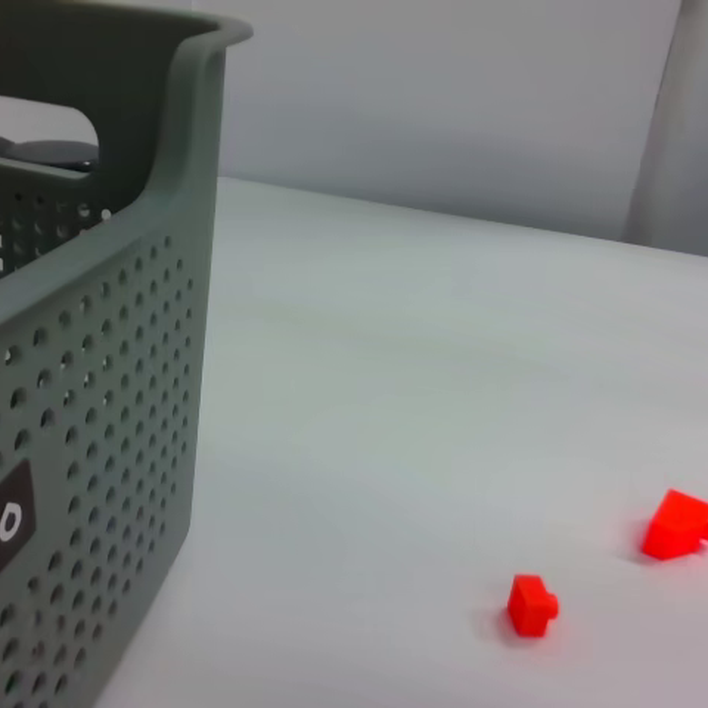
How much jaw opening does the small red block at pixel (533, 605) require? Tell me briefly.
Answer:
The estimated width of the small red block at pixel (533, 605) is 1.9 centimeters.
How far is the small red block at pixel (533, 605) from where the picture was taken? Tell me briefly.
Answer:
The camera is separated from the small red block at pixel (533, 605) by 31.6 centimeters.
